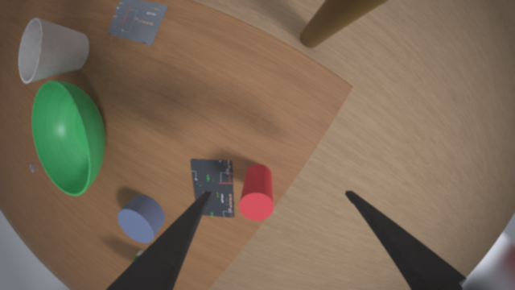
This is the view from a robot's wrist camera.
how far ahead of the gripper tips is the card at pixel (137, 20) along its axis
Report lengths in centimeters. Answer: Along the tool axis, the card at pixel (137, 20) sits beyond the tool tip by 8.3 centimeters.
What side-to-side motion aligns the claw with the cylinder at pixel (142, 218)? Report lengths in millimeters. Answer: Compared with the fingertips, the cylinder at pixel (142, 218) sits off to the side by 172 millimeters left.
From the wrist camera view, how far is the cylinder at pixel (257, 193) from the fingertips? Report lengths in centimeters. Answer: The Euclidean distance from the gripper fingertips to the cylinder at pixel (257, 193) is 3.0 centimeters.
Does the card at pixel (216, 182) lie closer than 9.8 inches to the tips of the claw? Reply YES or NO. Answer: YES
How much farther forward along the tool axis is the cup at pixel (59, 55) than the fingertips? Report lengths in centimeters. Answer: To be level with the cup at pixel (59, 55), the gripper must still advance 2.7 centimeters.
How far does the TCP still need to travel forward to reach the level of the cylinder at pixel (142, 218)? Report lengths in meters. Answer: Looking down the gripper's axis, the fingertips are behind the cylinder at pixel (142, 218) by 0.053 meters.
